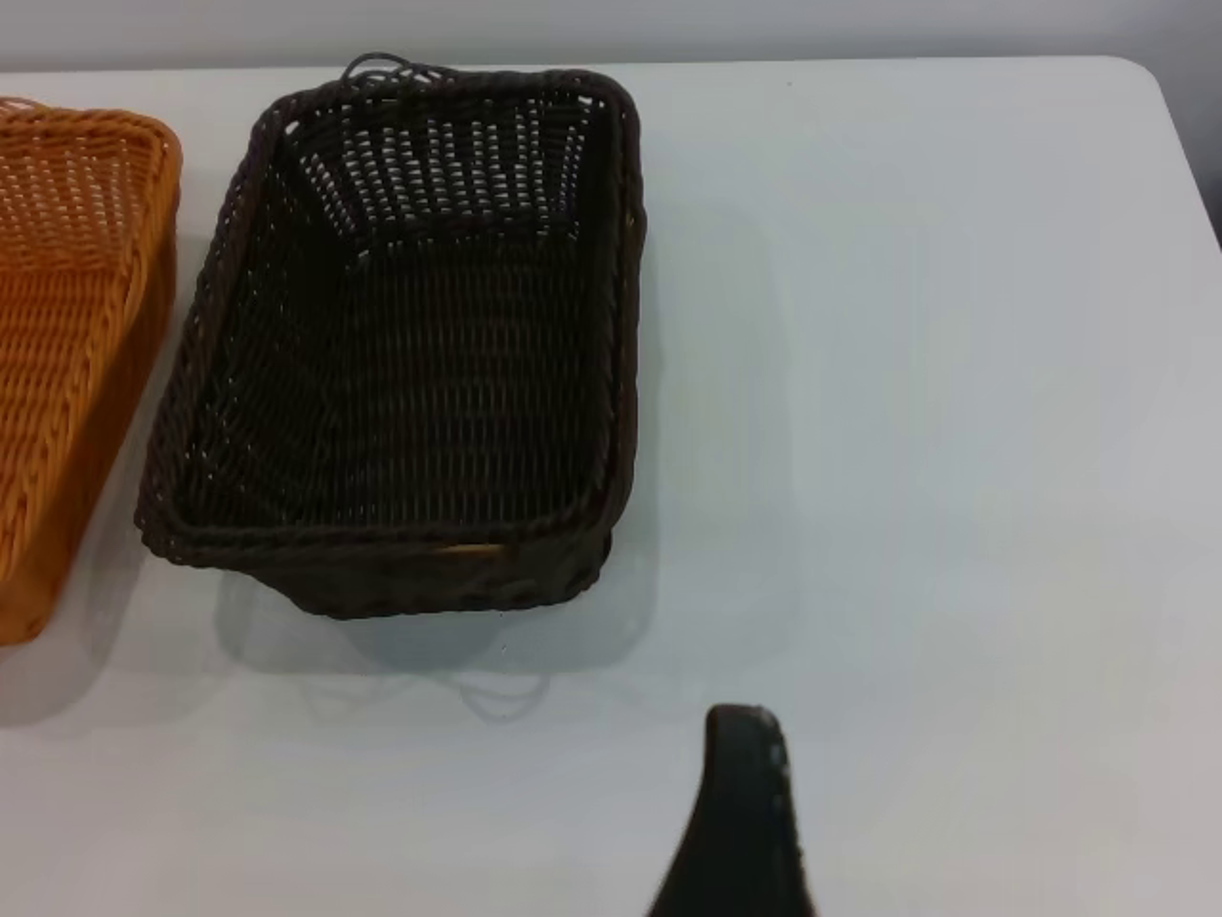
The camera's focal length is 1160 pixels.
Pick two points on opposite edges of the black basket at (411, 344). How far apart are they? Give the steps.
Actual span ≈ 19.5 cm
Opposite edges: (186, 323), (639, 358)
Span in pixels = √((639 − 186)² + (358 − 323)²) = 454 px
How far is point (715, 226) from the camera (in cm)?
64.7
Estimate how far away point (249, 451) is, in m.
0.508
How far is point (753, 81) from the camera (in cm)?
71.3
